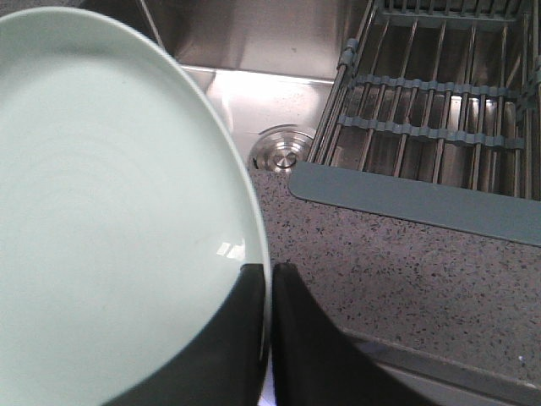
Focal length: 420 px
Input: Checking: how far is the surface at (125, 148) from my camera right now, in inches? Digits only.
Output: 6
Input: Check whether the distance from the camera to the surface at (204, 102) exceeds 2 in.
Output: Yes
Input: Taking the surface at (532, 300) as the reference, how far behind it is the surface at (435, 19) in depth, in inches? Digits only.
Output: 11
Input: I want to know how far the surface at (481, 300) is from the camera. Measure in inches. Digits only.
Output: 10
